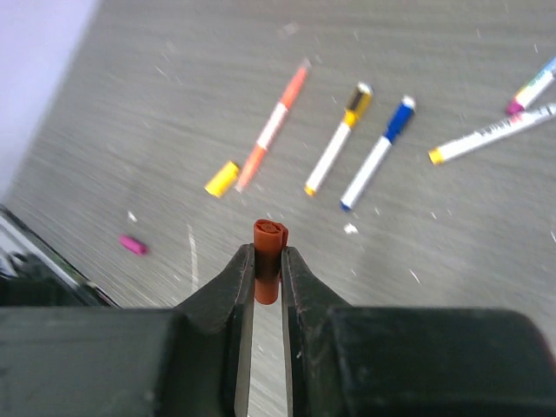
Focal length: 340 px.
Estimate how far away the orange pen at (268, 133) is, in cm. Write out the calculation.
Real span ≈ 15.7 cm
Edge pixels: (237, 190), (308, 61)
Span in the image = √((308 − 237)² + (190 − 61)²) = 147 px
Depth = focal length × real span ÷ span in the image = 340 × 15.7 ÷ 147 = 36.3 cm
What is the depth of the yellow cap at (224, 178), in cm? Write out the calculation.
Real span ≈ 4.3 cm
Edge pixels: (210, 194), (238, 165)
Span in the image = √((238 − 210)² + (194 − 165)²) = 40 px
Depth = focal length × real span ÷ span in the image = 340 × 4.3 ÷ 40 = 36.5 cm
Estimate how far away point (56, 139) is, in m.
0.560
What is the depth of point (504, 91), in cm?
26.8
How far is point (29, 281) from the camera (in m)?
0.427
